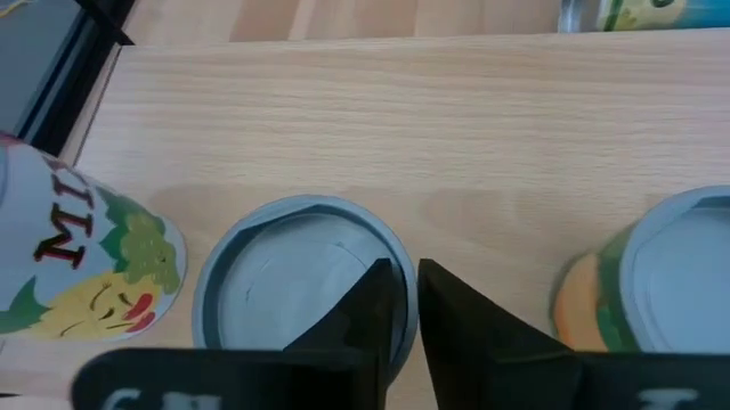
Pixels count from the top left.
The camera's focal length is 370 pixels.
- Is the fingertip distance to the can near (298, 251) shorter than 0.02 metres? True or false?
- False
